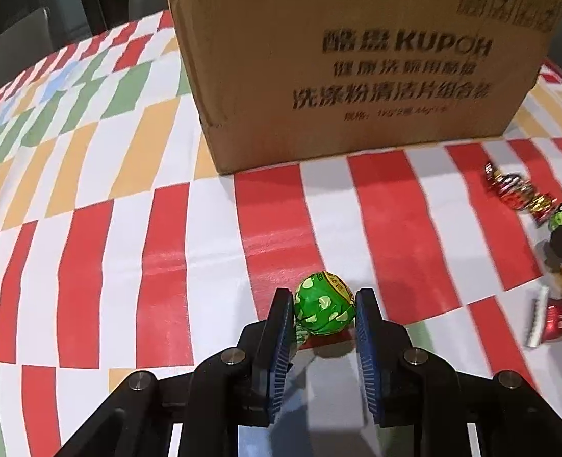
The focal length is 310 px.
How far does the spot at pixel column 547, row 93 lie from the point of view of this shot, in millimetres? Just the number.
248
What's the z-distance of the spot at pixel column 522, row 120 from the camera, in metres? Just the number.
0.221
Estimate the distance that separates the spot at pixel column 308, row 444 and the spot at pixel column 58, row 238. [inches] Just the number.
8.5
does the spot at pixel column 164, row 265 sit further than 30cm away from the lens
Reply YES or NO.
NO
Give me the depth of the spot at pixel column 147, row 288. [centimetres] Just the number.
16.9
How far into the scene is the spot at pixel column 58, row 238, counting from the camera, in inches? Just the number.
7.7
